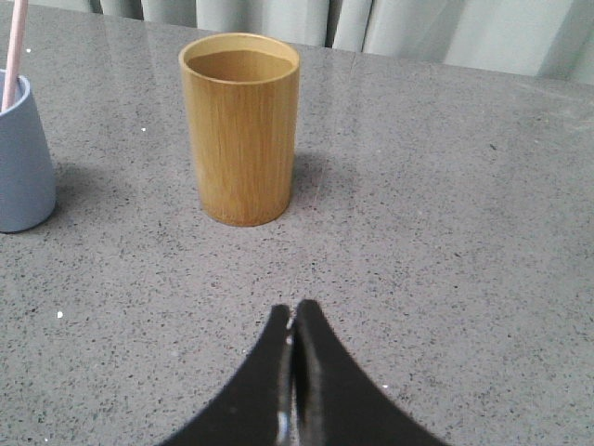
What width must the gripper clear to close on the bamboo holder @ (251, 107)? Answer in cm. approx. 7.6 centimetres
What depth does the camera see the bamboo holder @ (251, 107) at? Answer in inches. approx. 11.7 inches
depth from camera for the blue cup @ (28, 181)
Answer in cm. approx. 33.2 centimetres
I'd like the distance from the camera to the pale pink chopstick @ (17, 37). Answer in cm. approx. 30.8 centimetres
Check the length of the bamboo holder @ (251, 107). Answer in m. approx. 0.146 metres
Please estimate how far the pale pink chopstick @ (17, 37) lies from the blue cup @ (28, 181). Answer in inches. approx. 3.9 inches
